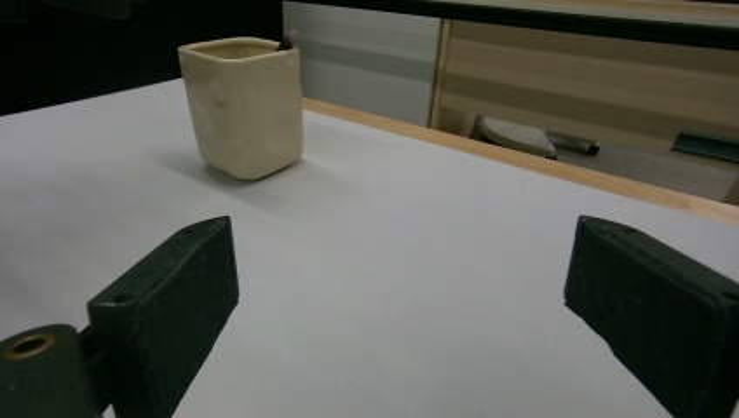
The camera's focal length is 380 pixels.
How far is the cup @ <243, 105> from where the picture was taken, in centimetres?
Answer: 30.1 cm
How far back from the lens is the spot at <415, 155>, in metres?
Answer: 0.409 m
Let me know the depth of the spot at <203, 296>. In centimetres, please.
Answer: 7.9 cm
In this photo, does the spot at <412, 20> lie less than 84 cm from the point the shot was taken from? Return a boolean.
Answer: False
